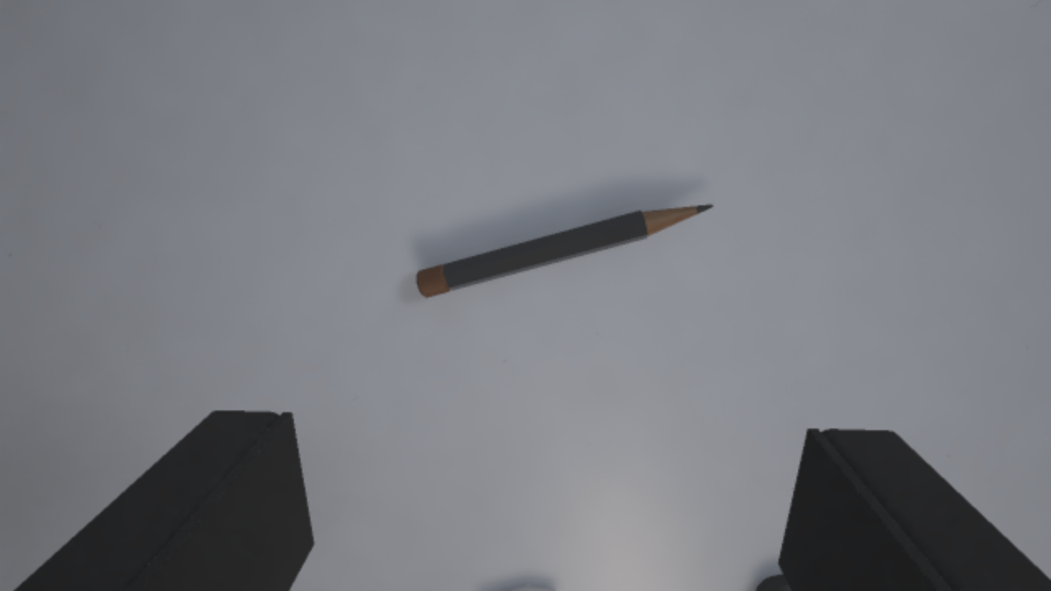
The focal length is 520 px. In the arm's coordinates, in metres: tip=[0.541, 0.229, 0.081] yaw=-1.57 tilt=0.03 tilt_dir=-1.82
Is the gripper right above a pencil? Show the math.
Pencil: pixel (550, 250)
Going straight down, the gripper lands at: (539, 265)
Offset right in the image ≈ 0.004 m
Offset up in the image ≈ 0.005 m
Image right, in the arm's axes = (cos(yaw), sin(yaw)) = (cos(-1.57), sin(-1.57)) = (0.001, -1.000)
Image up, in the arm's axes = (-sin(yaw), cos(yaw)) = (1.000, 0.001)
Move = offset right × image right + offset up × image up = 0.004 × (0.001, -1.000) + 0.005 × (1.000, 0.001) = (0.005, -0.004) m
Goal = tip + move = (0.541, 0.229) + (0.005, -0.004) = (0.546, 0.225) m
Length of the move = √(0.005² + (-0.004)²) = 0.006 m
Lined up (within 0.02 m)? 0.006 < 0.02, so yes
